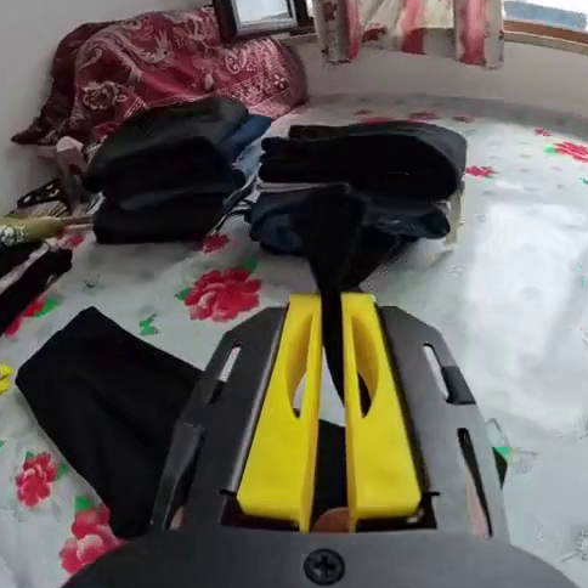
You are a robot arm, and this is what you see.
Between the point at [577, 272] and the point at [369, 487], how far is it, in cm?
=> The distance is about 64.1 centimeters.
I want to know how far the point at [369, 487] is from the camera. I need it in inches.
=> Somewhere near 2.3 inches.
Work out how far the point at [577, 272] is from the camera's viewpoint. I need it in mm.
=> 473 millimeters or so.
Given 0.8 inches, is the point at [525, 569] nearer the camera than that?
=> No.
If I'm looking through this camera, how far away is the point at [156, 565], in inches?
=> It's 1.7 inches away.
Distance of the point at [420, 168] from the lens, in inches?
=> 17.9 inches.
